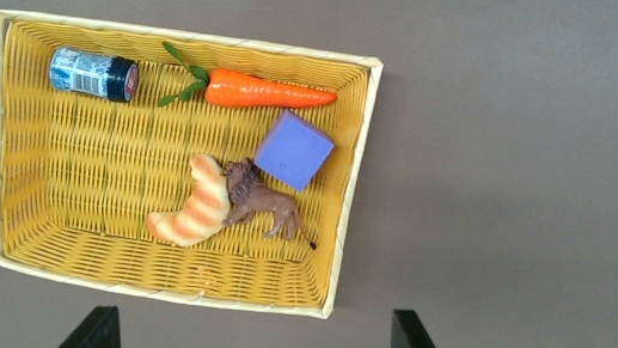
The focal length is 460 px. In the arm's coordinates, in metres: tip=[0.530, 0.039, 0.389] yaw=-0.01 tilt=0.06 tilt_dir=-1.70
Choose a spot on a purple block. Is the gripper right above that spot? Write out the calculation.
Purple block: pixel (294, 148)
Spot straight below the gripper: (279, 152)
Offset right in the picture ~ 0.015 m
Offset up in the picture ~ 0.003 m
Picture right, in the arm's axes = (cos(yaw), sin(yaw)) = (cos(-0.01), sin(-0.01)) = (1.000, -0.010)
Picture up, in the arm's axes = (-sin(yaw), cos(yaw)) = (0.010, 1.000)
Move = offset right * picture right + offset up * picture up = 0.015 * (1.000, -0.010) + 0.003 * (0.010, 1.000) = (0.015, 0.003) m
Target = tip + move = (0.530, 0.039) + (0.015, 0.003) = (0.545, 0.042) m
Length of the move = sqrt(0.015**2 + 0.003**2) = 0.015 m
Lined up (within 0.02 m)? 0.015 < 0.02, so yes
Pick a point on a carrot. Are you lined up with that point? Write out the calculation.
Carrot: pixel (231, 89)
Spot straight below the gripper: (279, 152)
Offset right in the picture ~ -0.053 m
Offset up in the picture ~ 0.065 m
Picture right, in the arm's axes = (cos(yaw), sin(yaw)) = (cos(-0.01), sin(-0.01)) = (1.000, -0.010)
Picture up, in the arm's axes = (-sin(yaw), cos(yaw)) = (0.010, 1.000)
Move = offset right * picture right + offset up * picture up = -0.053 * (1.000, -0.010) + 0.065 * (0.010, 1.000) = (-0.052, 0.066) m
Target = tip + move = (0.530, 0.039) + (-0.052, 0.066) = (0.478, 0.105) m
Length of the move = sqrt((-0.052)**2 + 0.066**2) = 0.084 m
Lined up (within 0.02 m)? 0.084 >= 0.02, so no
